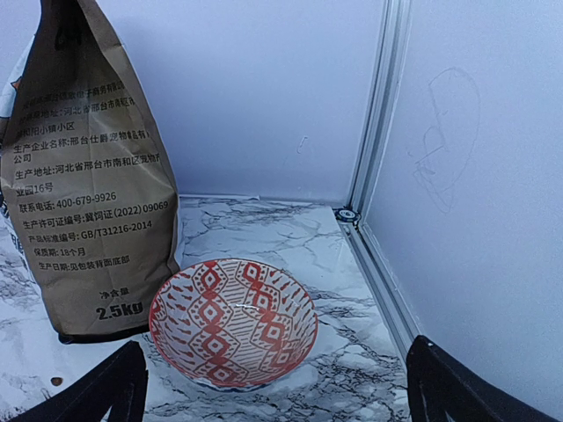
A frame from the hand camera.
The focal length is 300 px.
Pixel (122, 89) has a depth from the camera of 16.4 cm.
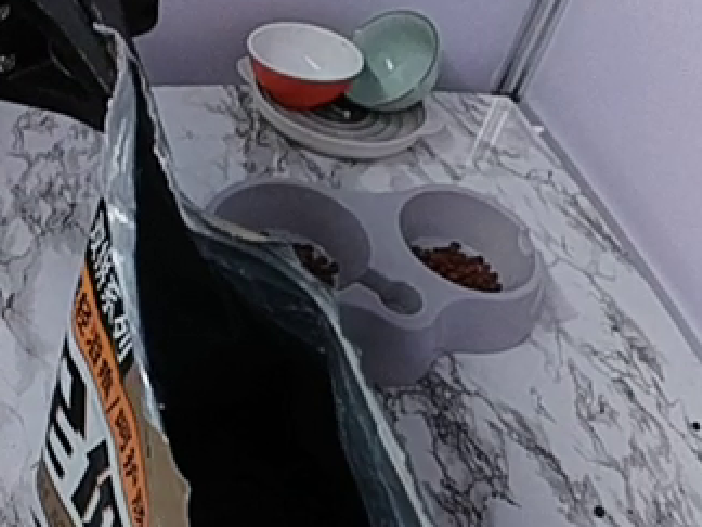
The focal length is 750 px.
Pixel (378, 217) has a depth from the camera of 60.2 cm.
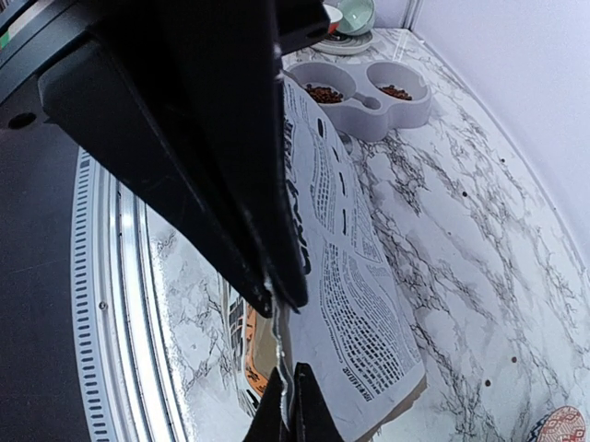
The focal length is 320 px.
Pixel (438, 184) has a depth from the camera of 48.1 cm.
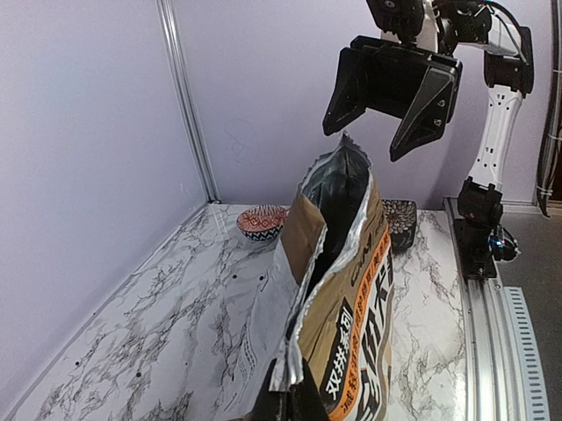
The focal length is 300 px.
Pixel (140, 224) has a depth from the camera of 71.7 cm.
